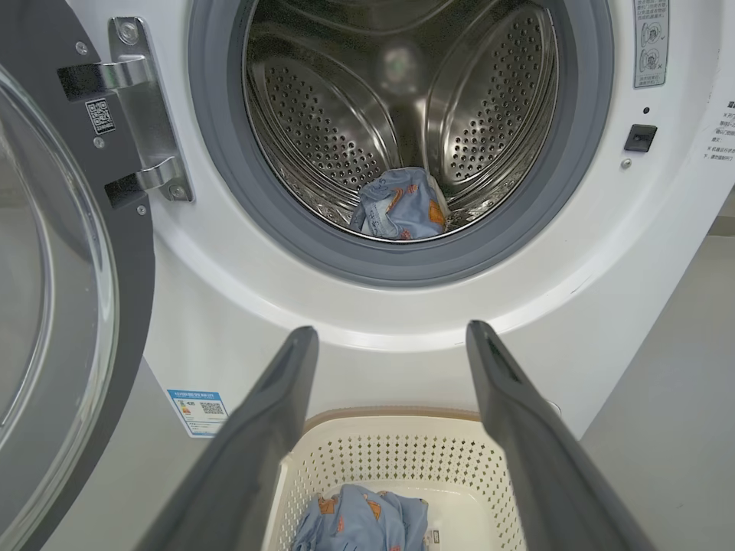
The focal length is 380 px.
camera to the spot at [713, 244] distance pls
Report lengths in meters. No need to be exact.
~0.99 m.

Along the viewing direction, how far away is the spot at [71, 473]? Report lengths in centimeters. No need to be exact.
~20 cm.

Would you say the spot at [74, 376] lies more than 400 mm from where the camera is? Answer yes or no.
No.

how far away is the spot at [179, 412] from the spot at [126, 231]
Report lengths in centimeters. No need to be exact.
~32 cm.

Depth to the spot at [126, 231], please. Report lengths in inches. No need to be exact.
~11 in.

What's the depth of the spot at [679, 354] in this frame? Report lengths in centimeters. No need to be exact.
~67 cm.

